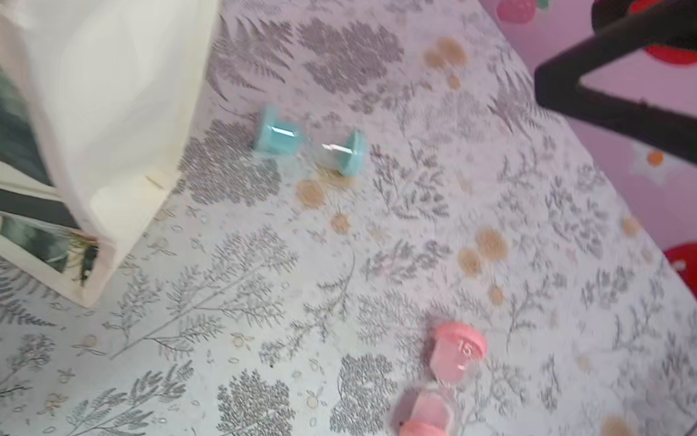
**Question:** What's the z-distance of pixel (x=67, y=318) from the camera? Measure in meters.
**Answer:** 0.287 meters

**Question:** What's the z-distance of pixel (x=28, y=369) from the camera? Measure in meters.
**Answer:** 0.265 meters

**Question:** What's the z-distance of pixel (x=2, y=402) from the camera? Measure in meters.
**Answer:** 0.251 meters

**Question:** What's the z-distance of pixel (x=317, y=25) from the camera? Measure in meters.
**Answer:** 0.523 meters

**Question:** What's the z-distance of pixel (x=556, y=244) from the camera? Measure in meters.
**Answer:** 0.521 meters

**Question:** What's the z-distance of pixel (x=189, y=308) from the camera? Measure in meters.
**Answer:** 0.325 meters

